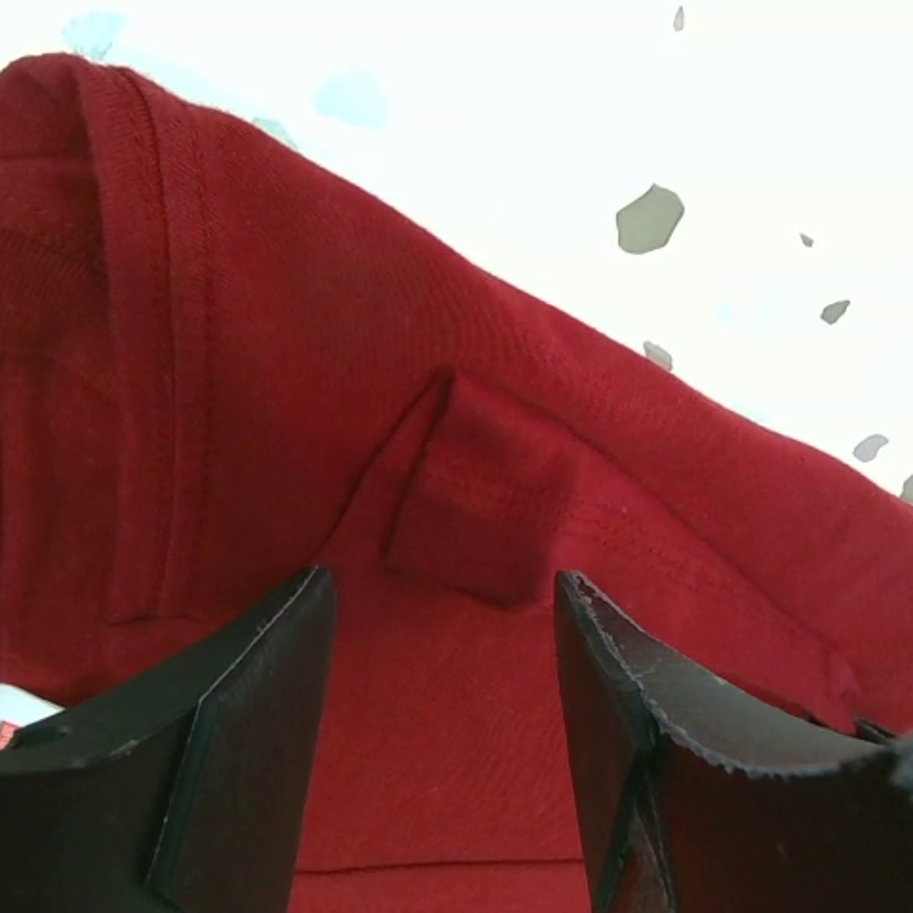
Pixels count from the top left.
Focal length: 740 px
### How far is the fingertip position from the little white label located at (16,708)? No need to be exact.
Looks like 9 cm.

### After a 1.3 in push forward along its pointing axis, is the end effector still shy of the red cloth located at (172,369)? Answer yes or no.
no

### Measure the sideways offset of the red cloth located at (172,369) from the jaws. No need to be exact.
About 4 cm left, I think.

